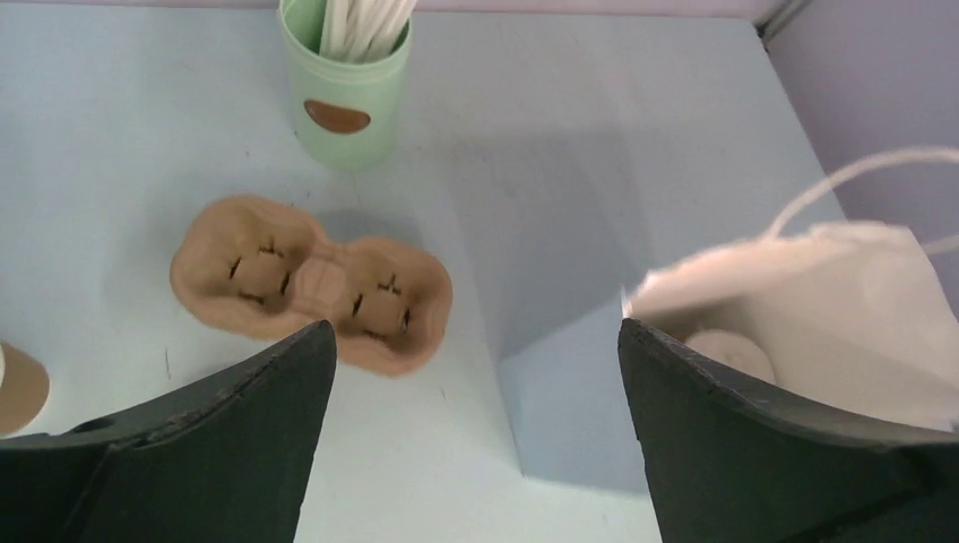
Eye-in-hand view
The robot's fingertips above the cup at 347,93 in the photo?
no

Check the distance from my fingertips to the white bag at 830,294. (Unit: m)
about 0.340 m

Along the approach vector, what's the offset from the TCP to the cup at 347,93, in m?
about 0.291 m

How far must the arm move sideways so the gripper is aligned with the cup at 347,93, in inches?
left by 4.3 in

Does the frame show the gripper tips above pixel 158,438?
yes

